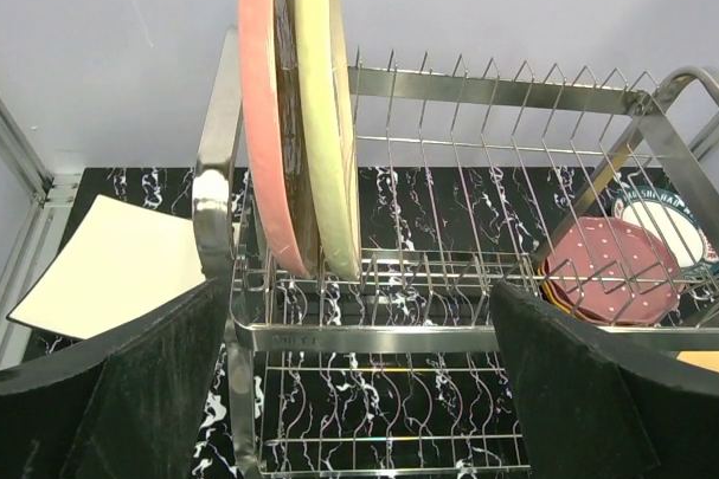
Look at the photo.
Am I to the right of the pink plate located at (270, 101), meaning I should slide left? Format: JSON
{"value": true}
How far should I advance the hand so its fingertips are level with the pink plate located at (270, 101) (centimetres)? A rough figure will do. Format: JSON
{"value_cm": 8}
